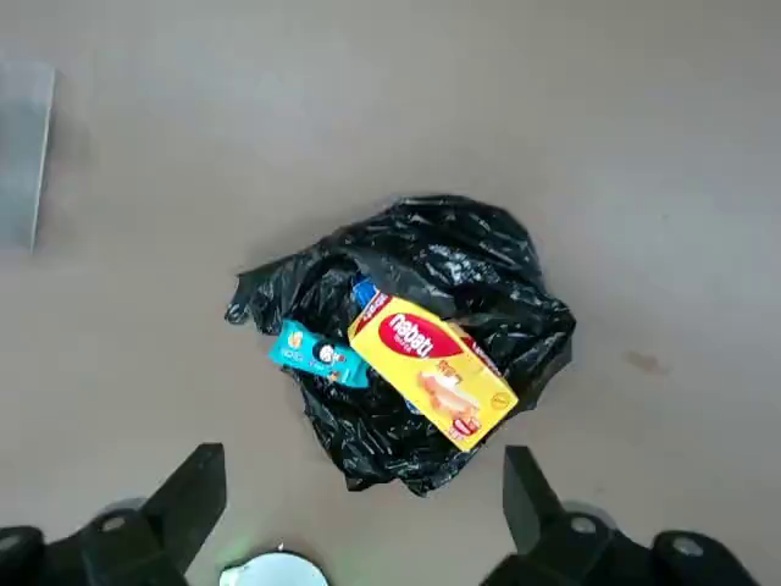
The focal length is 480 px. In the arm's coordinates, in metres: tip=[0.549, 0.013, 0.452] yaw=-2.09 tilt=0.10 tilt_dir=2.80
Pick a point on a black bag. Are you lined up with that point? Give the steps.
Black bag: at (454, 255)
Going straight down, the gripper lands at: (384, 273)
Offset right in the image ≈ 0.081 m
Offset up in the image ≈ 0.009 m
Image right, in the arm's axes = (cos(yaw), sin(yaw)) = (cos(-2.09), sin(-2.09)) = (-0.496, -0.868)
Image up, in the arm's axes = (-sin(yaw), cos(yaw)) = (0.868, -0.496)
Move = offset right × image right + offset up × image up = 0.081 × (-0.496, -0.868) + 0.009 × (0.868, -0.496) = (-0.032, -0.075) m
Goal = tip + move = (0.549, 0.013) + (-0.032, -0.075) = (0.517, -0.062) m
Length of the move = √((-0.032)² + (-0.075)²) = 0.082 m
Lined up (within 0.02 m)? 0.082 ≥ 0.02, so no
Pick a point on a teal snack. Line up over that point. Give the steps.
Teal snack: at (299, 348)
Going straight down, the gripper lands at: (384, 273)
Offset right in the image ≈ -0.107 m
Offset up in the image ≈ -0.104 m
Image right, in the arm's axes = (cos(yaw), sin(yaw)) = (cos(-2.09), sin(-2.09)) = (-0.496, -0.868)
Image up, in the arm's axes = (-sin(yaw), cos(yaw)) = (0.868, -0.496)
Move = offset right × image right + offset up × image up = -0.107 × (-0.496, -0.868) + (-0.104) × (0.868, -0.496) = (-0.037, 0.144) m
Goal = tip + move = (0.549, 0.013) + (-0.037, 0.144) = (0.512, 0.157) m
Length of the move = √((-0.037)² + 0.144²) = 0.149 m
Lined up before moving (within 0.02 m)? 0.149 ≥ 0.02, so no
